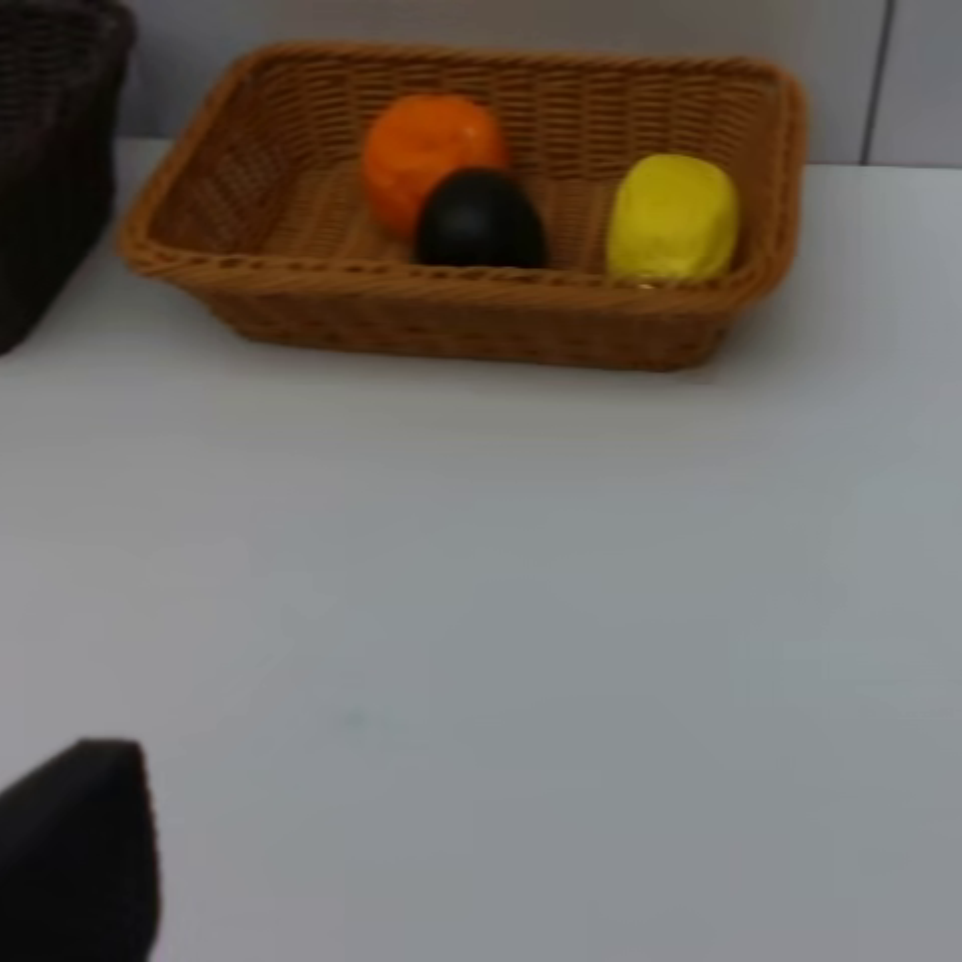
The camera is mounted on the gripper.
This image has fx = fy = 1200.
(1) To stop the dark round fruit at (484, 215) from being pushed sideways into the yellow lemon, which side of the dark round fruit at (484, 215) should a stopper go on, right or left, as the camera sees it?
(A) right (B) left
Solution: A
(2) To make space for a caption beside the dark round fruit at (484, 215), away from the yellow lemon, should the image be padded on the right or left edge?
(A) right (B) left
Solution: B
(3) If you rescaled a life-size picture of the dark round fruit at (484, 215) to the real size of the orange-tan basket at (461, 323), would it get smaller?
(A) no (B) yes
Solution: A
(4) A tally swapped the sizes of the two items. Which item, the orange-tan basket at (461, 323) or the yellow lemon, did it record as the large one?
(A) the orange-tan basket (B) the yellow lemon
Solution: B
